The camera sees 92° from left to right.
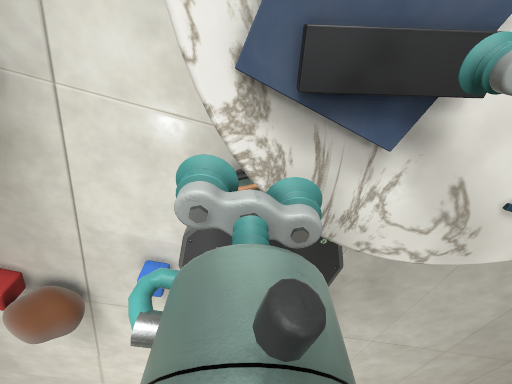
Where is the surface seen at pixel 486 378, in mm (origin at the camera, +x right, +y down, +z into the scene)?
(1936, 1566, 2066)

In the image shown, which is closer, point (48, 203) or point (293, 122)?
point (293, 122)

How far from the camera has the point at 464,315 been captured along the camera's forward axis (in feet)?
4.934

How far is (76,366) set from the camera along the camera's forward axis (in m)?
1.875

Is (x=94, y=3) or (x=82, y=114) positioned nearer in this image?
(x=94, y=3)

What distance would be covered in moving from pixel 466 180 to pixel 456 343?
2.009 meters

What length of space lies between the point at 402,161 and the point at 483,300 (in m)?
1.655

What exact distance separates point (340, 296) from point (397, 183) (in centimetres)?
119.0

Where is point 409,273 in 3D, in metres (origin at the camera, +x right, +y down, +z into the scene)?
(0.793, 0.421, 1.271)

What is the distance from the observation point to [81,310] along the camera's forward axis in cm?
122.8

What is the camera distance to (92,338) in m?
1.632

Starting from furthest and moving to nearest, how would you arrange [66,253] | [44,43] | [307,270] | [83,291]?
1. [83,291]
2. [66,253]
3. [44,43]
4. [307,270]

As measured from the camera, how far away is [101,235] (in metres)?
1.103

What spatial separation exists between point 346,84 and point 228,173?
19.6 cm

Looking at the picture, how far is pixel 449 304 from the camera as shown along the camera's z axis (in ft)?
4.707

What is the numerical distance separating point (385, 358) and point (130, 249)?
1.956 m

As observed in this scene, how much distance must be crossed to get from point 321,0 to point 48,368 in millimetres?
2806

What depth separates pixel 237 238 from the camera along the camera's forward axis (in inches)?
3.83

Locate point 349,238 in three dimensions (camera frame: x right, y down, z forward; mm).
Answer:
(172, 86, 453)

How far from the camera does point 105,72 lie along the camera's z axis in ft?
2.390

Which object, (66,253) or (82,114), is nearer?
(82,114)

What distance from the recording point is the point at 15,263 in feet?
3.954

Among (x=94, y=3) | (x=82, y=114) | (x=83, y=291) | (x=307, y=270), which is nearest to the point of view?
(x=307, y=270)
